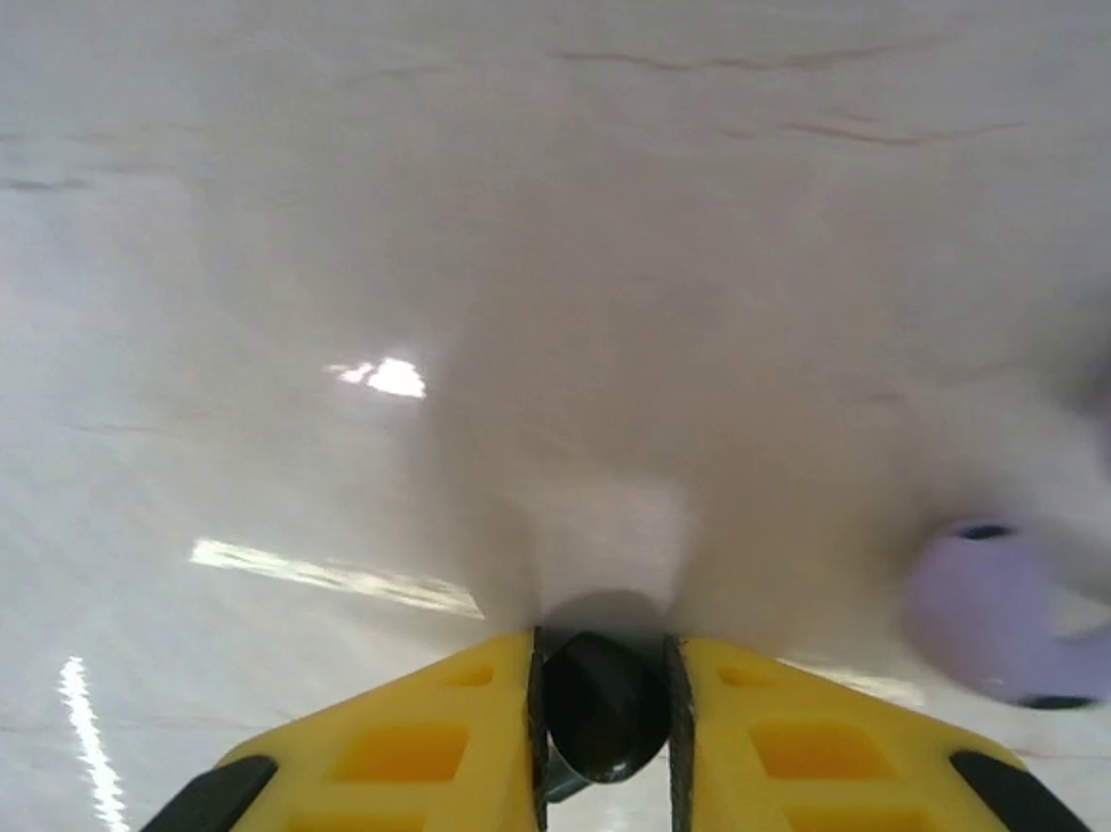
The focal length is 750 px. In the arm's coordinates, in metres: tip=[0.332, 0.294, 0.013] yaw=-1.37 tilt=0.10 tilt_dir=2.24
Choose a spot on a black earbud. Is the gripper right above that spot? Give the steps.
Black earbud: at (606, 711)
Spot straight below the gripper: (608, 676)
Gap right in the image ≈ 0.000 m
Gap up in the image ≈ 0.002 m
Image right, in the arm's axes = (cos(yaw), sin(yaw)) = (cos(-1.37), sin(-1.37)) = (0.199, -0.980)
Image up, in the arm's axes = (-sin(yaw), cos(yaw)) = (0.980, 0.199)
Move = gap right × image right + gap up × image up = 0.000 × (0.199, -0.980) + 0.002 × (0.980, 0.199) = (0.002, 0.000) m
Target = tip + move = (0.332, 0.294) + (0.002, 0.000) = (0.334, 0.294) m
Distance to move = √(0.002² + 0.000²) = 0.002 m
Lined up (within 0.02 m)? 0.002 < 0.02, so yes
